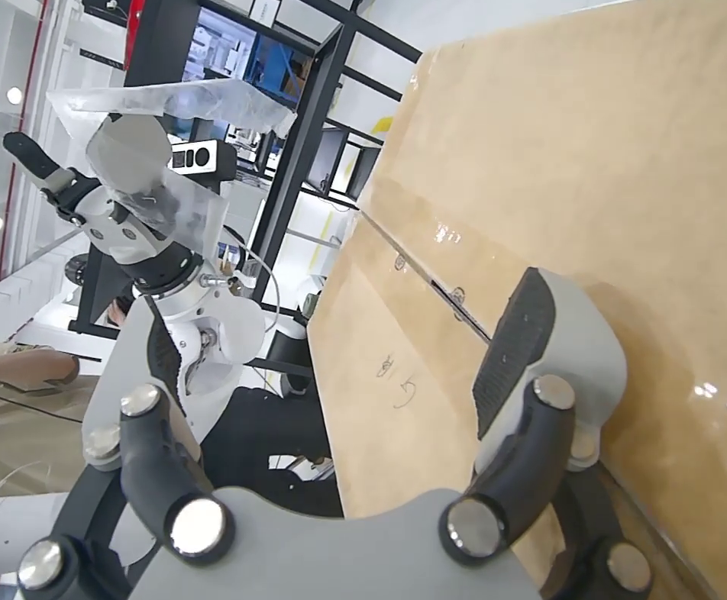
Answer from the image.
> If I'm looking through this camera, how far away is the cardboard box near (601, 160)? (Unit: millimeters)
about 102 mm
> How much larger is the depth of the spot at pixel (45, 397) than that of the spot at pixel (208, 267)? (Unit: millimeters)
about 449 mm
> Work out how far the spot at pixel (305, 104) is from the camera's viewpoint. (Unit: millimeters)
about 951 mm
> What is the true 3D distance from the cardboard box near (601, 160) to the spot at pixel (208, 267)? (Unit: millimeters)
about 333 mm
